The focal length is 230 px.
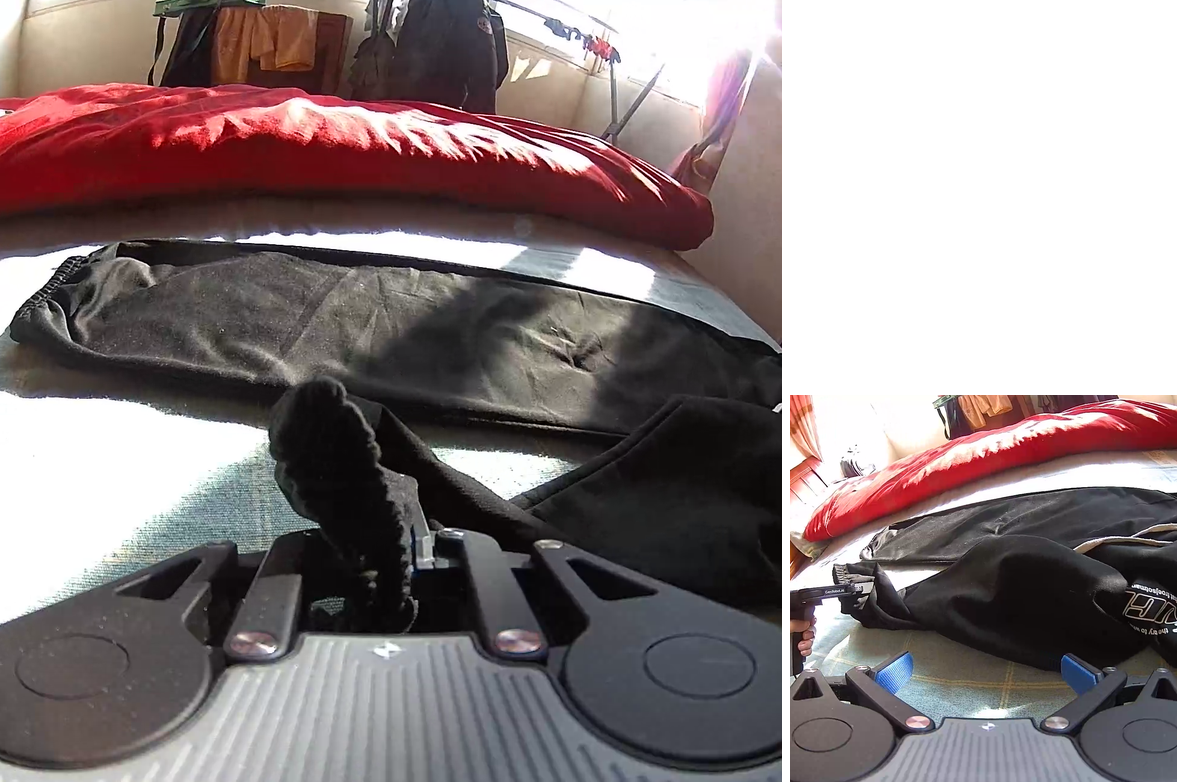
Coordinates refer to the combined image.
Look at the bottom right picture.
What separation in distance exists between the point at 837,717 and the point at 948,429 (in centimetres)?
201.3

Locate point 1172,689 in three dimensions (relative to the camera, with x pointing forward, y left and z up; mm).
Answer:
(59, -69, -36)

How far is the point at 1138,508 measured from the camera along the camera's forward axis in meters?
0.32

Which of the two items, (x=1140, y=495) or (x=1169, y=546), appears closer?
(x=1169, y=546)

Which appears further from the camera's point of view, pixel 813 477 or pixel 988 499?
pixel 813 477

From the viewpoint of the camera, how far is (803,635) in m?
0.28

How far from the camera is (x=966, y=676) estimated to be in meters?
0.25

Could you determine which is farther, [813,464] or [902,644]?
[813,464]

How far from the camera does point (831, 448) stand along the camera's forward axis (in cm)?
136.4

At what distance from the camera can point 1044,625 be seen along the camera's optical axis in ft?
0.73

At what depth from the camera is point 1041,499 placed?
1.469ft

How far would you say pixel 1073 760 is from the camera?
3.9cm

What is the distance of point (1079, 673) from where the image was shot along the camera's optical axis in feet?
0.32

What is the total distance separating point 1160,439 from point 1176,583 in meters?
0.65

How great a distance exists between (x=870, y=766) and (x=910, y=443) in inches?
109.83

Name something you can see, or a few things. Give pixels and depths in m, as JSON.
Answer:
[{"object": "black sweatpants", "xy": [1027, 585], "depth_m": 0.204}, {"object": "bed", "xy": [964, 686], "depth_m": 0.239}]

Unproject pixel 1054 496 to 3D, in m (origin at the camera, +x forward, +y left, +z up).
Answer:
(0.432, -0.141, 0.184)

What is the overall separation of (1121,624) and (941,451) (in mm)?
956
